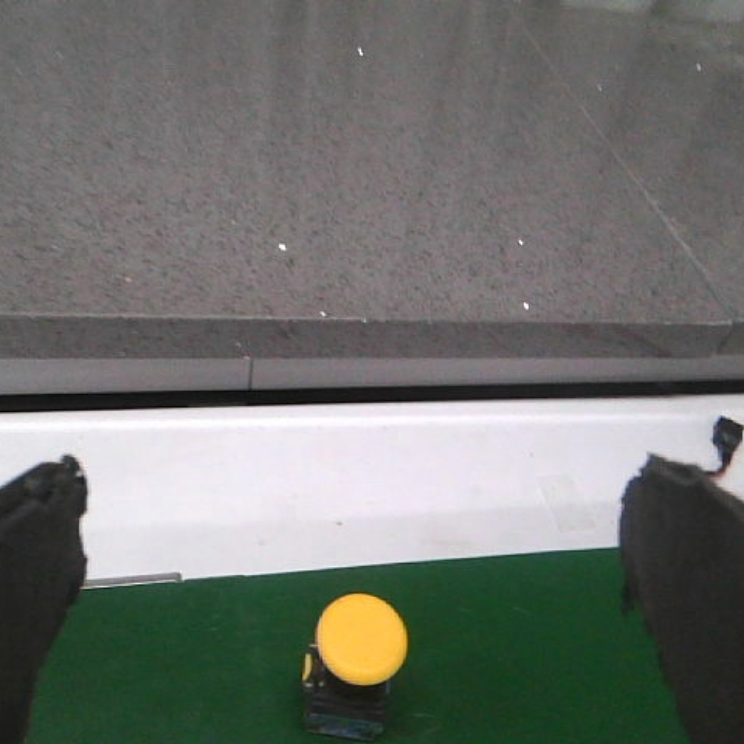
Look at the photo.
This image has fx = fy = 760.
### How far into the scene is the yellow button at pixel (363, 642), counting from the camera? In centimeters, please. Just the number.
31.6

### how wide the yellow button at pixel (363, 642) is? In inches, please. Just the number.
1.5

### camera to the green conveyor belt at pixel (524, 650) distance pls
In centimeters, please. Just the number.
40.3

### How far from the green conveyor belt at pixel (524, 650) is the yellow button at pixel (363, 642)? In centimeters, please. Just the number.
12.8

